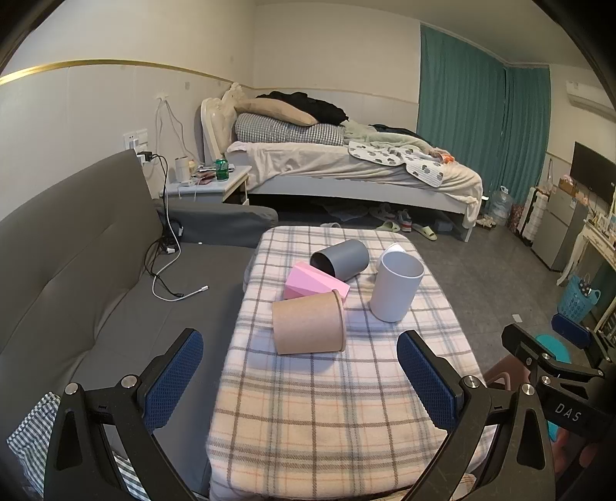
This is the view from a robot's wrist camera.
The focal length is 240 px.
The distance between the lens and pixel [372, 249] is 56.6 centimeters.
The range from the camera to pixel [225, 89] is 159.6 centimeters.
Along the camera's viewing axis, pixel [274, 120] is 155.4 centimeters out.
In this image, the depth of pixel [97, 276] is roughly 55.0 centimeters.
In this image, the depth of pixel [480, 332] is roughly 93.0 centimeters.
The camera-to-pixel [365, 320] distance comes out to 38.2 centimeters.
